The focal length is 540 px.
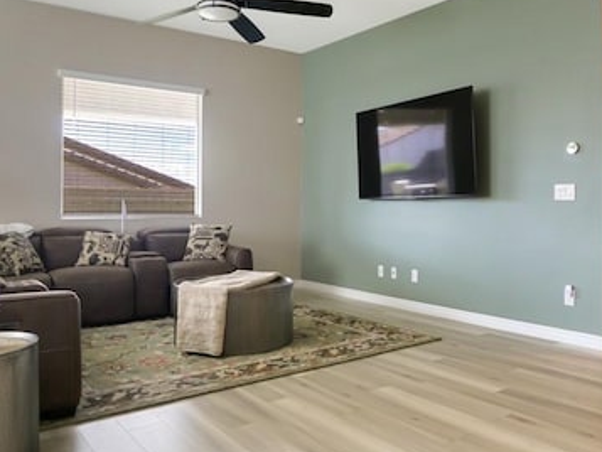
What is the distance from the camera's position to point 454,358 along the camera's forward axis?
12.2 feet

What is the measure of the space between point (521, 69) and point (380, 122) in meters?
1.64

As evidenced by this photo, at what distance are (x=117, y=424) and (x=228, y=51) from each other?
4.94 meters

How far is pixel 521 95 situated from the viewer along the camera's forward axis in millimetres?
4367

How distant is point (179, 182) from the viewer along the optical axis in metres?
6.38

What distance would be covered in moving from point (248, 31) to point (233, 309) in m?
2.19

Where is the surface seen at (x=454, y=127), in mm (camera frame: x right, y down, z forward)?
(1414, -906, 4780)

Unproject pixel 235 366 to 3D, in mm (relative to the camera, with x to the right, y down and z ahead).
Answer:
(-415, 912, 3603)

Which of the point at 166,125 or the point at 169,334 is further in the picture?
the point at 166,125

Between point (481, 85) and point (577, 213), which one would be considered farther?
point (481, 85)

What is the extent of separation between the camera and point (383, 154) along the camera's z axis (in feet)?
18.4

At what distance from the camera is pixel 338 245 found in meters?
6.55

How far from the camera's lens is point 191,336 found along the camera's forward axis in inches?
154

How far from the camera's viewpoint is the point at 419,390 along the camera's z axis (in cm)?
309

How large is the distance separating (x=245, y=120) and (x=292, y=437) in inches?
190

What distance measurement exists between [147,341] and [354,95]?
3.54 m

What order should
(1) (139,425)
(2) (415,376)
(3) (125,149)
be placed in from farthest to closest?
(3) (125,149), (2) (415,376), (1) (139,425)

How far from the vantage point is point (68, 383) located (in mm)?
2765

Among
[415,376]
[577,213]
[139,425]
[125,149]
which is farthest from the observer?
[125,149]

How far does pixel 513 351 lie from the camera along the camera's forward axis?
3.87 m

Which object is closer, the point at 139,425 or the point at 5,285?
the point at 139,425

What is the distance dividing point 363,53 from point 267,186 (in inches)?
81.0

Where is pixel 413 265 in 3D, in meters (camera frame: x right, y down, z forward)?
(1.18, 0.41, 5.49)
